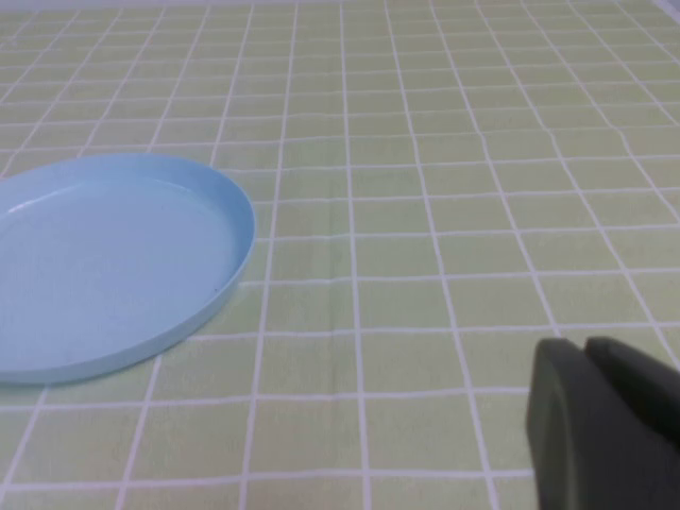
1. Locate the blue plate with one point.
(x=160, y=320)
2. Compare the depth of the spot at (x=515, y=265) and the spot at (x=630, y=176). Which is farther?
The spot at (x=630, y=176)
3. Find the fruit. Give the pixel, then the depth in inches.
Not found
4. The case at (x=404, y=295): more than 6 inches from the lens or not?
No case visible
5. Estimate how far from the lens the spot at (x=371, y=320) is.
~12.5 inches
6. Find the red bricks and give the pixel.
Not in the image
